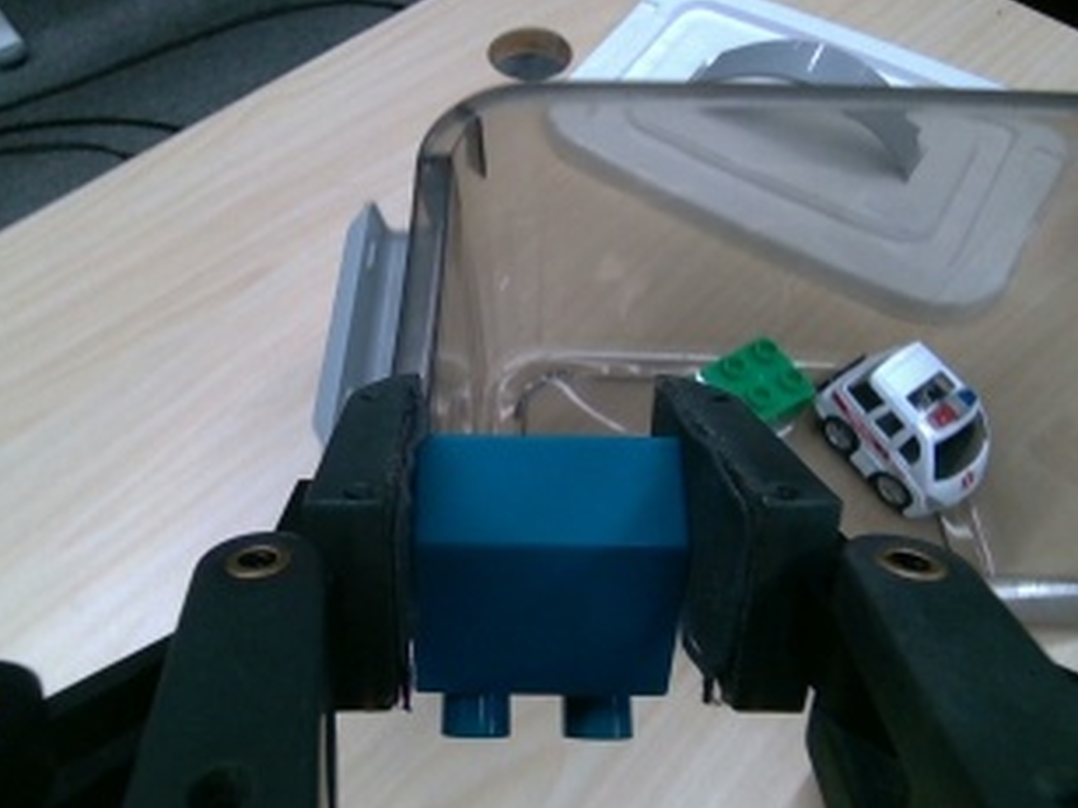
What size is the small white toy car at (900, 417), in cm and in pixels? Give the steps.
Real size ≈ 6.5 cm
Opposite edges: (851, 364), (971, 492)
Apparent size = √((971 - 851)² + (492 - 364)²) = 175 px
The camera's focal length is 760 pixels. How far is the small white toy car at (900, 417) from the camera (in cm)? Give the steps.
Depth = focal length · real size / apparent size = 760 · 6.5 / 175 = 28.2 cm
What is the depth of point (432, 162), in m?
0.23
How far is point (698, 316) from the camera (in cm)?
33.2
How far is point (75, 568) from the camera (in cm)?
29.9
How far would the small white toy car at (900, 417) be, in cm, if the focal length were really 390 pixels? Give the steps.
Depth = focal length · real size / apparent size = 390 · 6.5 / 175 = 14.5 cm
